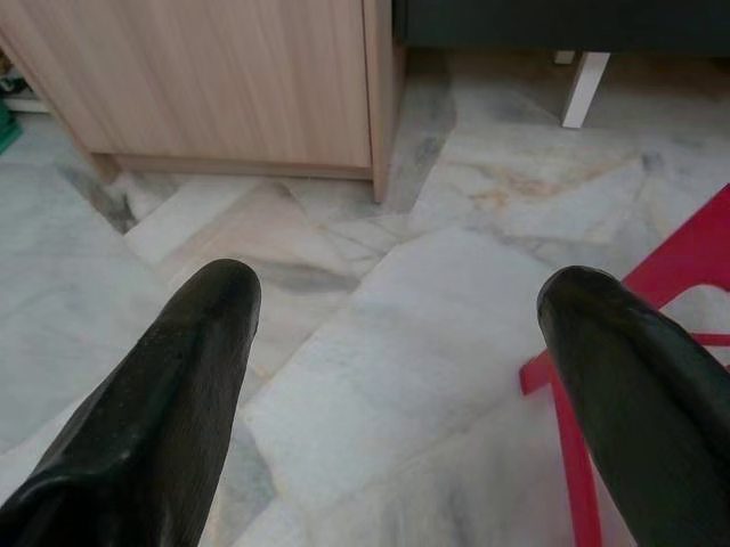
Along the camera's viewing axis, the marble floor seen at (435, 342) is 70.8 centimeters out.
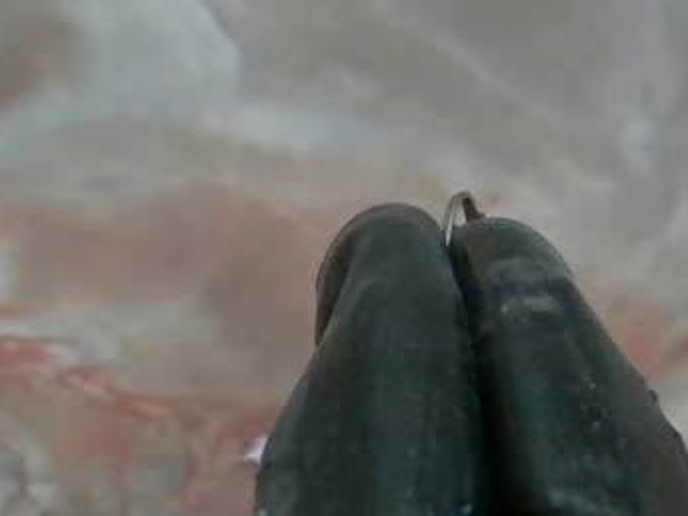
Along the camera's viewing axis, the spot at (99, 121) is 18.5 centimeters out.
